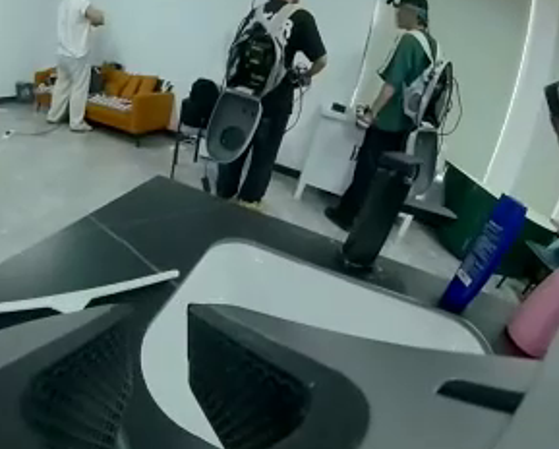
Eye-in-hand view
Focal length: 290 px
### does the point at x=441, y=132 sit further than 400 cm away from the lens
no

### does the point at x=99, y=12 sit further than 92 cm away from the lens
yes

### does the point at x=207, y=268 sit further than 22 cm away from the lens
yes

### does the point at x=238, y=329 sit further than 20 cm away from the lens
no

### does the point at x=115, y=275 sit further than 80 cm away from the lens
no

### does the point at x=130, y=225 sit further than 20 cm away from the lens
yes

